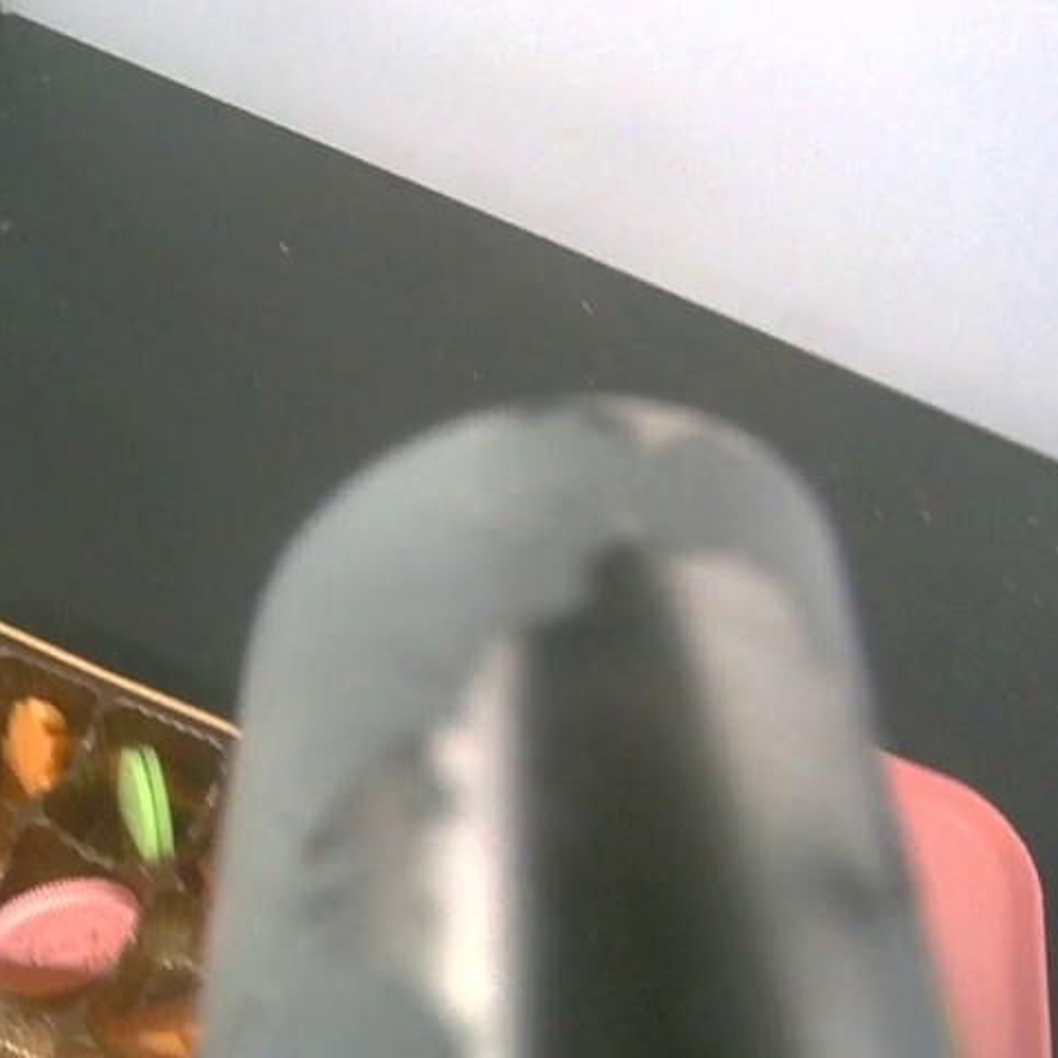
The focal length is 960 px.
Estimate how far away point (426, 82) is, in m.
0.58
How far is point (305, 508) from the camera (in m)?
0.42
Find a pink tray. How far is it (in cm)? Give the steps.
Position in the image: (968, 860)
Endpoints: (923, 916), (1039, 887)
Span in pixels = sqrt((1039 - 923)**2 + (916 - 887)**2) = 120 px
Physical span ~ 4.0 cm
Distance from the camera = focal length * physical span / span in pixels = 960 * 4.0 / 120 = 32.0 cm
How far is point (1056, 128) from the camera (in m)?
0.43
